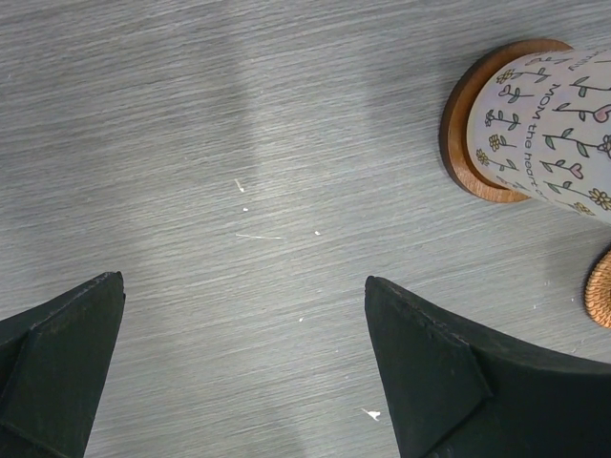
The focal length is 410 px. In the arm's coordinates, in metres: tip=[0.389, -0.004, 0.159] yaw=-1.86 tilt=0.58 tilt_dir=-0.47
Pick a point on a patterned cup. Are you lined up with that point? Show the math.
Patterned cup: pixel (571, 134)
Where the gripper would land: (221, 195)
Error right in the image ≈ 0.162 m
Error up in the image ≈ 0.048 m
Image right, in the arm's axes = (cos(yaw), sin(yaw)) = (cos(-1.86), sin(-1.86)) = (-0.285, -0.958)
Image up, in the arm's axes = (-sin(yaw), cos(yaw)) = (0.958, -0.285)
Move = error right × image right + error up × image up = 0.162 × (-0.285, -0.958) + 0.048 × (0.958, -0.285) = (0.000, -0.169) m
Target = tip + move = (0.389, -0.004) + (0.000, -0.169) = (0.389, -0.173) m
Distance to move = √(0.000² + (-0.169)²) = 0.169 m
Lined up (within 0.02 m)? 0.169 ≥ 0.02, so no
